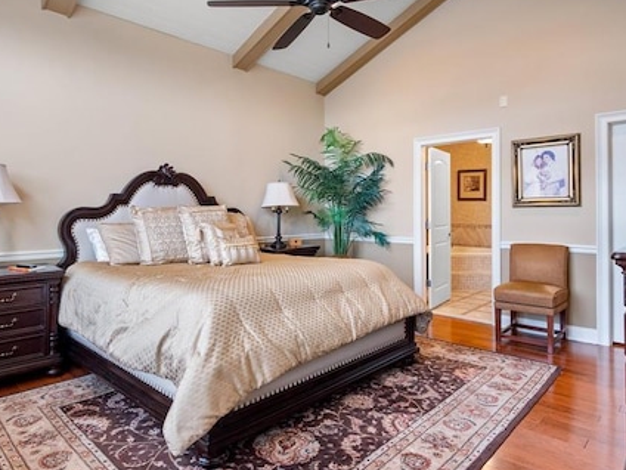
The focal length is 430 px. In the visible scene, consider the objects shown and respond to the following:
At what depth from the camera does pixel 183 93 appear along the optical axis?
4.50m

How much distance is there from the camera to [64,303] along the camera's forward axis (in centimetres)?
316

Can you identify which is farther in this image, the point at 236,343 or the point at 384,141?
the point at 384,141

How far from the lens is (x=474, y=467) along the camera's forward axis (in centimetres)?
216

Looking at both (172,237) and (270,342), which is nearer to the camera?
(270,342)

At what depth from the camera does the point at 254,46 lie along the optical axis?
469 centimetres

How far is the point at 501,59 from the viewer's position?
4.59 m

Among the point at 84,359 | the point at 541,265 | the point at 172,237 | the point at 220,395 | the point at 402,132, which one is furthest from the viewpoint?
the point at 402,132

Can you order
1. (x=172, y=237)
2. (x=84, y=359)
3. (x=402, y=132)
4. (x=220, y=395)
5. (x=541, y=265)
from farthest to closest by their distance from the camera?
(x=402, y=132), (x=541, y=265), (x=172, y=237), (x=84, y=359), (x=220, y=395)

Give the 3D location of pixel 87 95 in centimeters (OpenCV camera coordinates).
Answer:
(-208, -129, 375)

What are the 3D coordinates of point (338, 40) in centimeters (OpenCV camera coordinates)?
(31, -243, 526)

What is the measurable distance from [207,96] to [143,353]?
332cm

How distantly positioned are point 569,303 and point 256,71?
4.28 meters

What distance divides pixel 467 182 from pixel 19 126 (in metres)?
7.75

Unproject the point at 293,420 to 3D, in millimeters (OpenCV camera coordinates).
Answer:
(-128, 1088, 2567)

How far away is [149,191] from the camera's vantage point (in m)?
4.18

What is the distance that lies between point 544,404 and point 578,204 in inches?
85.7

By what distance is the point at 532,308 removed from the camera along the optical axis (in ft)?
13.0

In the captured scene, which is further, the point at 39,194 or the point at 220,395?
the point at 39,194

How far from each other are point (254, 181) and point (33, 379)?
10.2 feet

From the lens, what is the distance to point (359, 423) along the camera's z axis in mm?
2550

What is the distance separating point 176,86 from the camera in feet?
14.5

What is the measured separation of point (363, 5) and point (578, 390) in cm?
414
